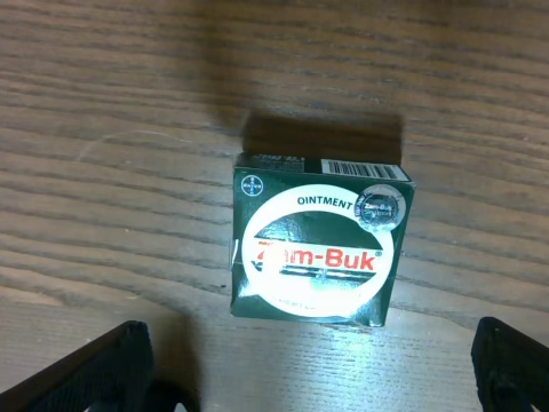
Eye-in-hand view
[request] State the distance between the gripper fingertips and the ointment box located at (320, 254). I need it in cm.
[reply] Estimated at 4.5 cm.
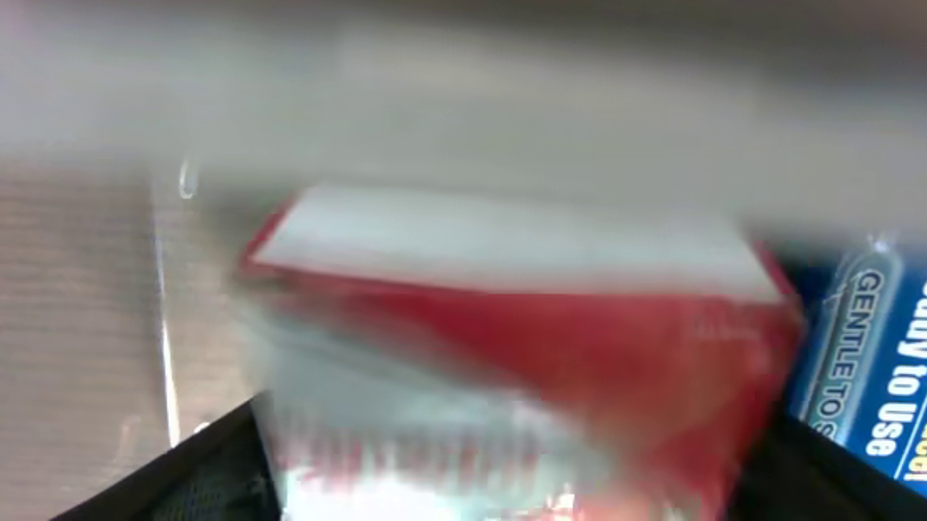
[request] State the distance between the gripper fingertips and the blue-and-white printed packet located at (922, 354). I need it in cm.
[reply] Estimated at 7.0 cm.
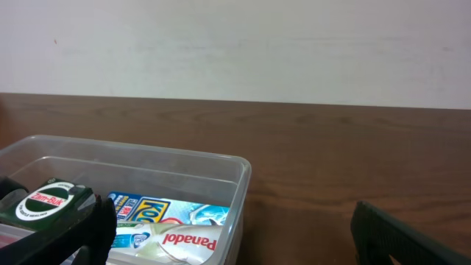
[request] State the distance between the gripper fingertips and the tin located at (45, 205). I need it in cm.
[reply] Estimated at 26.7 cm.
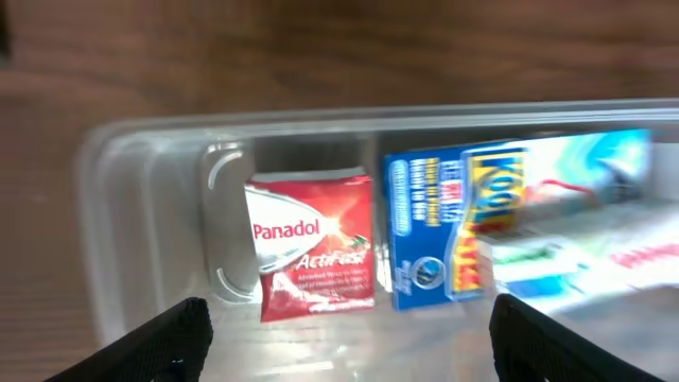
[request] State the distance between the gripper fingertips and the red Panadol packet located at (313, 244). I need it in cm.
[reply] Estimated at 10.2 cm.
